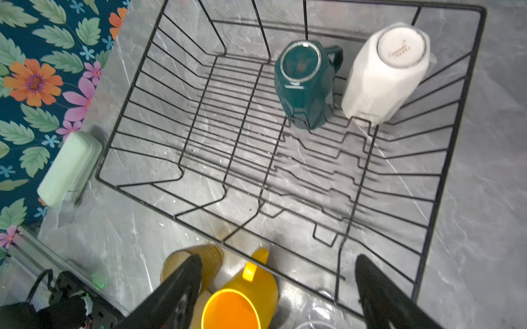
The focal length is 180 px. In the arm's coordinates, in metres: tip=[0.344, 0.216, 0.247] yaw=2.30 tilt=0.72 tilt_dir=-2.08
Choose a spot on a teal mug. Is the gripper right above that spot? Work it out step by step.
Teal mug: pixel (306, 85)
Spot straight below the gripper: (310, 219)
Offset right in the image: about 0.012 m (measured parallel to the ground, though from here the point appears left of the landing spot)
Offset up in the image: about 0.147 m
Image right, in the arm's axes = (cos(yaw), sin(yaw)) = (cos(2.30), sin(2.30)) = (-0.666, 0.746)
Image up, in the arm's axes = (-sin(yaw), cos(yaw)) = (-0.746, -0.666)
Move = offset right * image right + offset up * image up = 0.012 * (-0.666, 0.746) + 0.147 * (-0.746, -0.666) = (-0.118, -0.089) m
Target = tip + move = (0.344, 0.216) + (-0.118, -0.089) = (0.226, 0.127) m
Length of the move = sqrt((-0.118)^2 + (-0.089)^2) = 0.148 m
Lined up (within 0.02 m)? 0.148 >= 0.02, so no
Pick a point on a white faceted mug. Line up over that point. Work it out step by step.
White faceted mug: pixel (384, 74)
Spot straight below the gripper: (310, 219)
Offset right in the image: about 0.092 m
Offset up in the image: about 0.150 m
Image right, in the arm's axes = (cos(yaw), sin(yaw)) = (cos(2.30), sin(2.30)) = (-0.666, 0.746)
Image up, in the arm's axes = (-sin(yaw), cos(yaw)) = (-0.746, -0.666)
Move = offset right * image right + offset up * image up = 0.092 * (-0.666, 0.746) + 0.150 * (-0.746, -0.666) = (-0.173, -0.031) m
Target = tip + move = (0.344, 0.216) + (-0.173, -0.031) = (0.171, 0.185) m
Length of the move = sqrt((-0.173)^2 + (-0.031)^2) = 0.176 m
Lined up before the move (within 0.02 m)? 0.176 >= 0.02, so no
